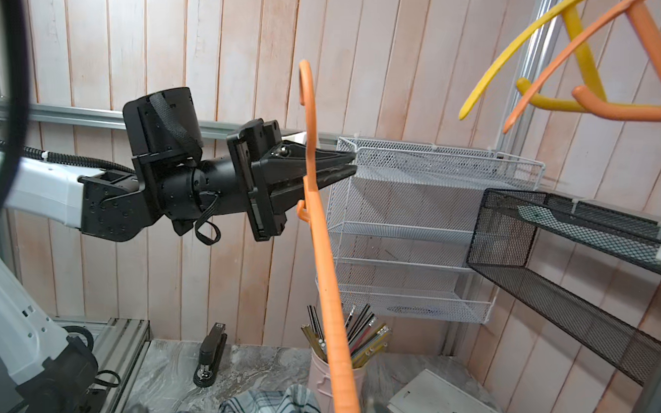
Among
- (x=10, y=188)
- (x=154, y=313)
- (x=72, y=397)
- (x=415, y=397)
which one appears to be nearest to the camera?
(x=10, y=188)

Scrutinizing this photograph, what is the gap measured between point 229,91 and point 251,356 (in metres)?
0.51

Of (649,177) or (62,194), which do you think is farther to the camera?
(649,177)

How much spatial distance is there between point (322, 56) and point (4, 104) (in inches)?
23.81

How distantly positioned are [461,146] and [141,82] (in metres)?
0.67

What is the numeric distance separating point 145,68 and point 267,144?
1.468 feet

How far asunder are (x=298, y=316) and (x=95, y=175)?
587mm

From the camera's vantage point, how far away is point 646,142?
587 millimetres

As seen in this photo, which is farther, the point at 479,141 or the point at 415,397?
the point at 479,141

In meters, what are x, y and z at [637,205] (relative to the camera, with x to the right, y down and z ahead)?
(0.424, 0.003, 0.581)

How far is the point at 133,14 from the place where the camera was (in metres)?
0.57

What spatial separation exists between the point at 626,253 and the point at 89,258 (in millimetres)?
887

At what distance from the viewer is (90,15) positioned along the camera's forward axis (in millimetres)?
552

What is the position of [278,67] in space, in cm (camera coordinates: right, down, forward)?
(-10.7, -25.1, 66.0)

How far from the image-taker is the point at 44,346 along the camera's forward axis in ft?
1.08

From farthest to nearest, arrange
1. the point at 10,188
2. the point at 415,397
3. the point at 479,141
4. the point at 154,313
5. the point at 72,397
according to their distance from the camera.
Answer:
the point at 479,141, the point at 154,313, the point at 415,397, the point at 72,397, the point at 10,188

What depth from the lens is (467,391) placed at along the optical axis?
28.50 inches

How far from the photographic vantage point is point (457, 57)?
742 millimetres

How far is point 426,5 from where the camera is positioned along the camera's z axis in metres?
0.70

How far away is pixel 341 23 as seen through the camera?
2.205 ft

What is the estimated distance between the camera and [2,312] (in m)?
0.30

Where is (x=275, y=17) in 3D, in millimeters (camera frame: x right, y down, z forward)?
(-109, -328, 640)

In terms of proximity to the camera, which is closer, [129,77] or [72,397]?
[72,397]
